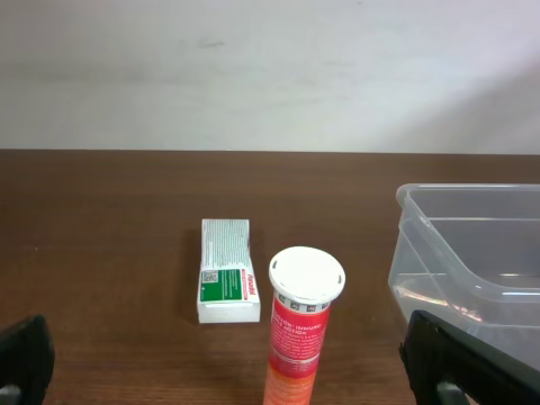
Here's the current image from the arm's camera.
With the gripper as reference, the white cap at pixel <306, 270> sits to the right.
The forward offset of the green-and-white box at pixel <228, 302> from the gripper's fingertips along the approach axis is 158mm.
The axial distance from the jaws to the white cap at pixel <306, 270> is 63mm.
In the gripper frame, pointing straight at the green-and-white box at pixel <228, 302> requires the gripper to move down.
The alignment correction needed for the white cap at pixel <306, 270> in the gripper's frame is 34mm right and 27mm down.
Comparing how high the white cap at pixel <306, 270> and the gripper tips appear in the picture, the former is higher.
